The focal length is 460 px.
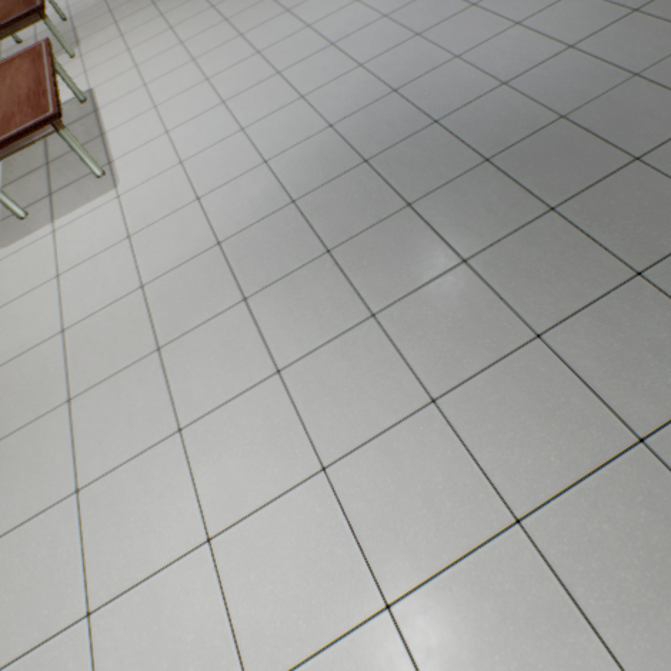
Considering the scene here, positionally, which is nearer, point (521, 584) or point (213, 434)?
point (521, 584)

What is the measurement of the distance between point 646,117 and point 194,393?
8.69ft

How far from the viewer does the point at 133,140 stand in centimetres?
360

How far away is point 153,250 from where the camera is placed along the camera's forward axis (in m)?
2.80

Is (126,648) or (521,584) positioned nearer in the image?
(521,584)

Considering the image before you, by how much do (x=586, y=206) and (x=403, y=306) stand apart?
984mm

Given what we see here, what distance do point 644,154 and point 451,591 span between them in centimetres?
213

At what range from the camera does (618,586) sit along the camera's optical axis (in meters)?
1.37

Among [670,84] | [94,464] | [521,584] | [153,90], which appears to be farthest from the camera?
[153,90]

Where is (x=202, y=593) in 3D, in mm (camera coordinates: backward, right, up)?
(-1711, -470, -906)

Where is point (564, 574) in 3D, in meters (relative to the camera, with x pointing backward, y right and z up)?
(-1.42, 0.70, -0.72)

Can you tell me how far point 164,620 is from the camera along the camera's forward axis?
5.59ft

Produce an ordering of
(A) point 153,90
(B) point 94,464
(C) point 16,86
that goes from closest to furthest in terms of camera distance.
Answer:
(B) point 94,464 < (C) point 16,86 < (A) point 153,90

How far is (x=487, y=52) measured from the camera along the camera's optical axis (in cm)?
291

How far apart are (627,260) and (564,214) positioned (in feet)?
1.18

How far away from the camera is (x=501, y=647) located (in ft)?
4.54

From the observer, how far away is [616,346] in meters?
1.71

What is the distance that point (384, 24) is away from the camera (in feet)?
11.4

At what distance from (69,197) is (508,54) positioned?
327 cm

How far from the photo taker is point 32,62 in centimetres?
364

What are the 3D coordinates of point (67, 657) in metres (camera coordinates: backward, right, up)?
(-1.74, -0.94, -1.13)

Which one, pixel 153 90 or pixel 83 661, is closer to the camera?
pixel 83 661

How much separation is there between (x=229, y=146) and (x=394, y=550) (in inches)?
109
